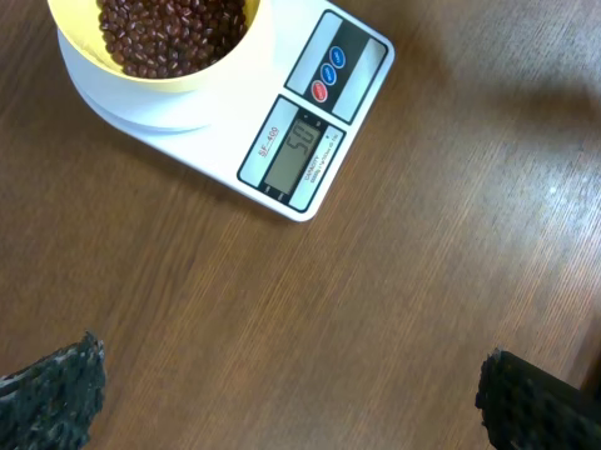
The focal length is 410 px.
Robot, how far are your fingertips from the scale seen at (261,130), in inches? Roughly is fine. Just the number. 9
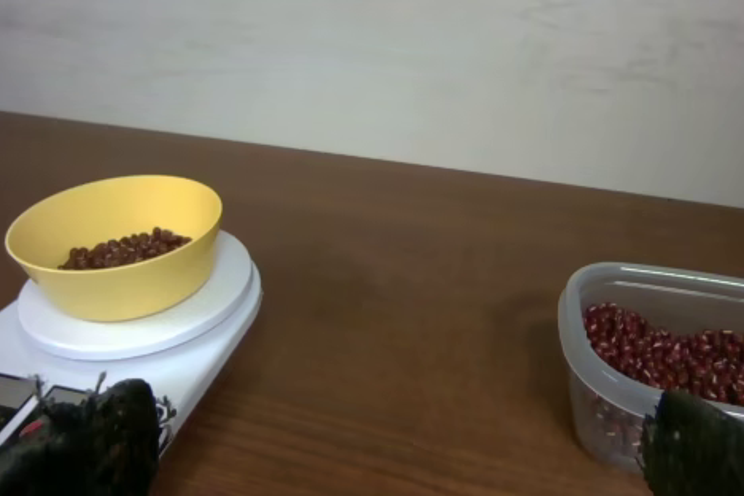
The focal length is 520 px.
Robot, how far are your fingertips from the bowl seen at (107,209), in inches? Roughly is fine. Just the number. 14
